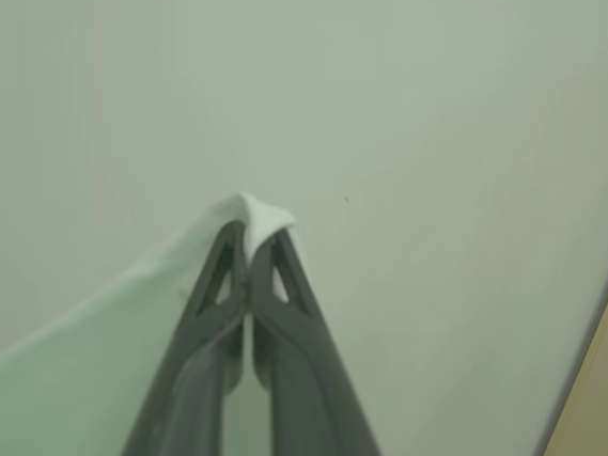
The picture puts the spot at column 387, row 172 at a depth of 0.755 meters.
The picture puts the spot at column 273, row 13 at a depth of 0.589 meters.
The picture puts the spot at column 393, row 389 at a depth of 0.833 meters.
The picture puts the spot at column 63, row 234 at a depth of 0.476 meters.
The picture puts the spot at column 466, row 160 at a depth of 0.868 meters.
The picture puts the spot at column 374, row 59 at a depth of 0.703 meters.
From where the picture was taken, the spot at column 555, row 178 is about 1.004 meters away.
